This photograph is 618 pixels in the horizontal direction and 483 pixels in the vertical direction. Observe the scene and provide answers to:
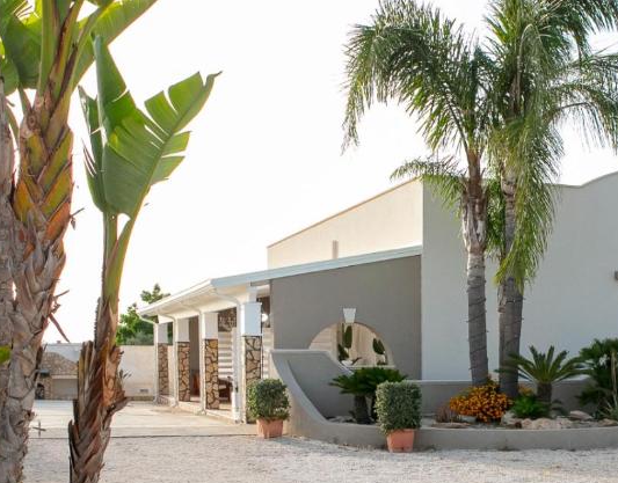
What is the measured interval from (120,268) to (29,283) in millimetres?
464

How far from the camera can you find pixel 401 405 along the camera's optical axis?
15105 mm

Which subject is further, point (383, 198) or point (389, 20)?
point (383, 198)

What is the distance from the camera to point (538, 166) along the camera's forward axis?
15695 millimetres

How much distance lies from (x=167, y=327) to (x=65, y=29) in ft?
85.9

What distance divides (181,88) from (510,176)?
1278cm

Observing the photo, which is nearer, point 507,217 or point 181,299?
point 507,217

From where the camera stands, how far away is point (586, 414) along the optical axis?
58.5 feet

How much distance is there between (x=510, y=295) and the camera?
1731cm

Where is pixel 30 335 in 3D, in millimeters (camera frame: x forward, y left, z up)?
(4274, 1163, -397)

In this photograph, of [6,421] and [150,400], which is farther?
[150,400]

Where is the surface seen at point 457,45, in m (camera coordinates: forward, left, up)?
(17.12, -2.56, 3.37)

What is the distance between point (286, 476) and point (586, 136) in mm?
8400

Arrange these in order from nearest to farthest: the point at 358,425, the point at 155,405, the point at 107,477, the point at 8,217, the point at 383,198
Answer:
the point at 8,217, the point at 107,477, the point at 358,425, the point at 383,198, the point at 155,405

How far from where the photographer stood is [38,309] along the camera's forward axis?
4271mm

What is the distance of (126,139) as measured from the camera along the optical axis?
14.9 feet

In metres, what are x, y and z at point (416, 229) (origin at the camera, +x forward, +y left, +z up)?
(20.13, -2.19, 0.23)

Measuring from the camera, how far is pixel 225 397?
932 inches

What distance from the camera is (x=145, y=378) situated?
31.9m

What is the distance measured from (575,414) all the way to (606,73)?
600 centimetres

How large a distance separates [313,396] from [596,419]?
16.7ft

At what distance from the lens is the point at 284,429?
17295 mm

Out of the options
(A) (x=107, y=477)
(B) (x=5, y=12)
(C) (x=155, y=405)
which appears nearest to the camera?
(B) (x=5, y=12)
